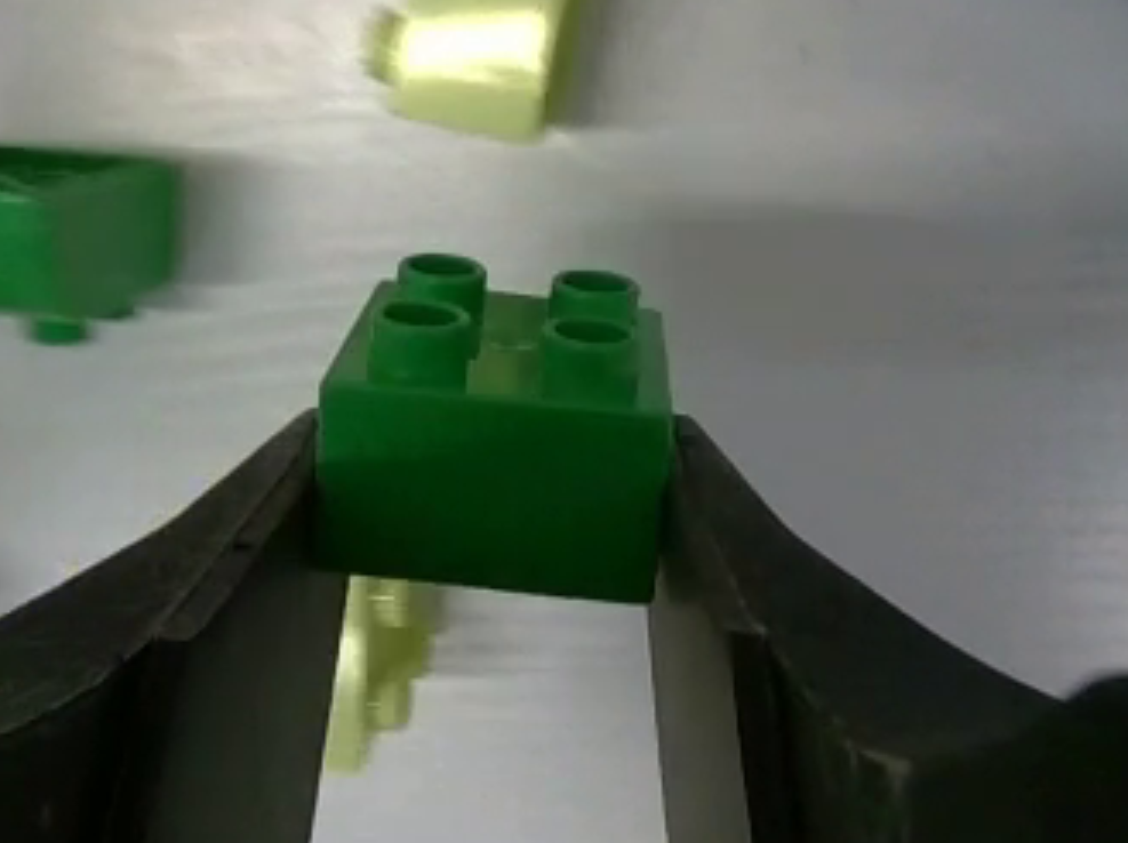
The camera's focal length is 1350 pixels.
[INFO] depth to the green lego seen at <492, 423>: 4.7 in
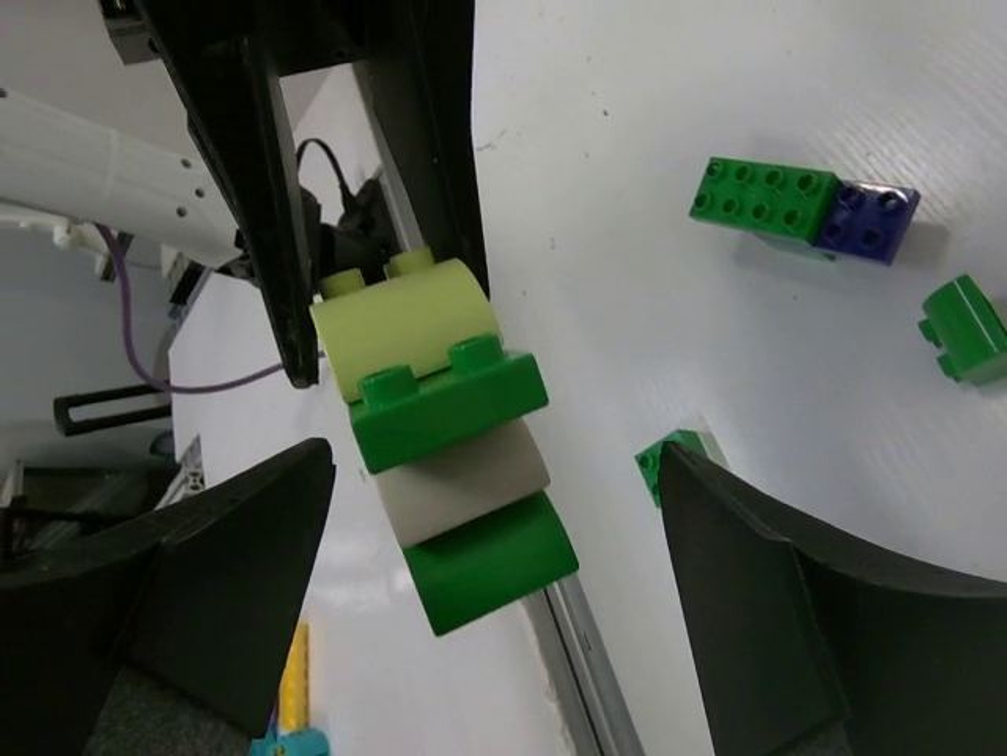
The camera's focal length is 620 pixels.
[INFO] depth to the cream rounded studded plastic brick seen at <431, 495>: 4.4 in
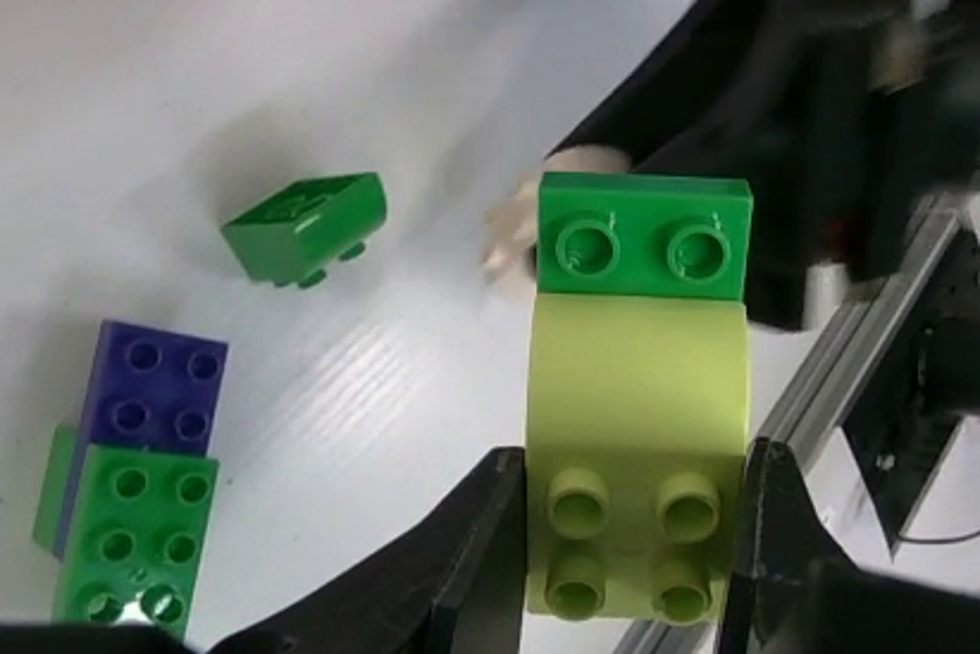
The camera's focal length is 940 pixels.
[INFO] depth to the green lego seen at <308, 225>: 10.1 in
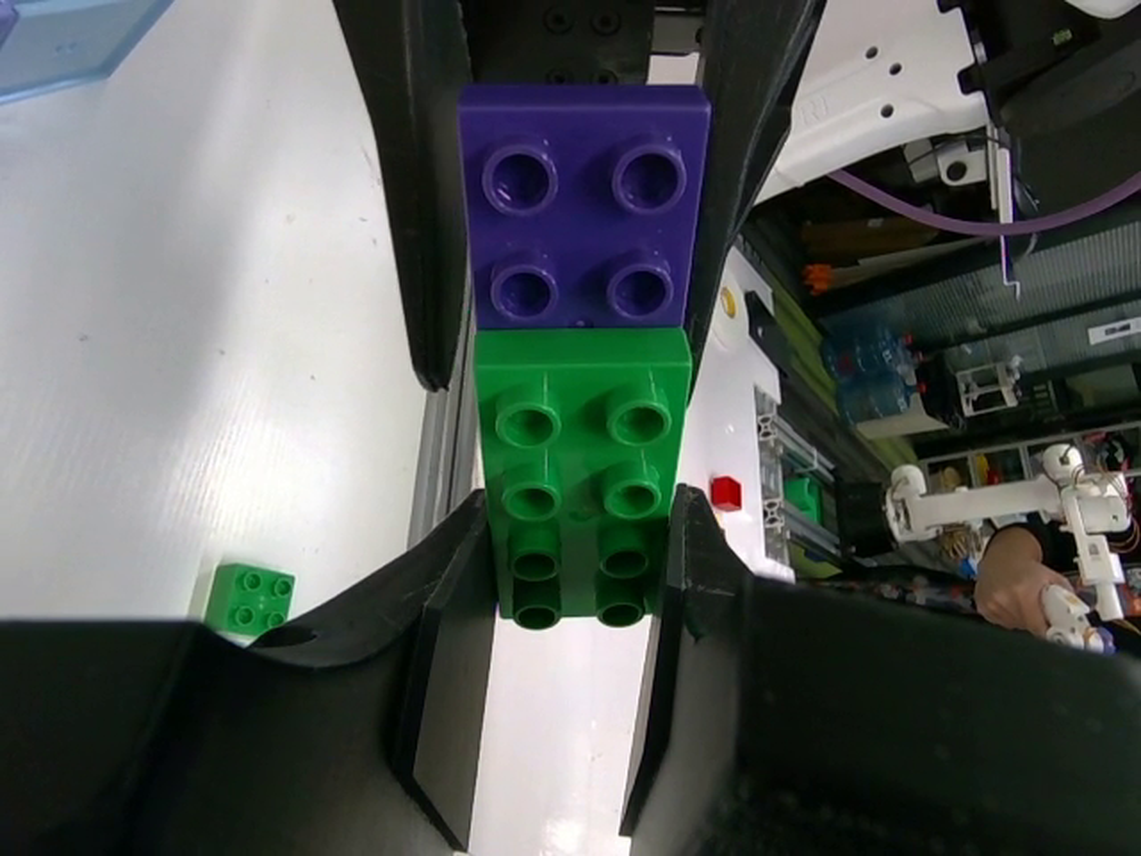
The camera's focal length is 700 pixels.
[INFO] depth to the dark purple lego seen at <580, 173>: 3.5 in
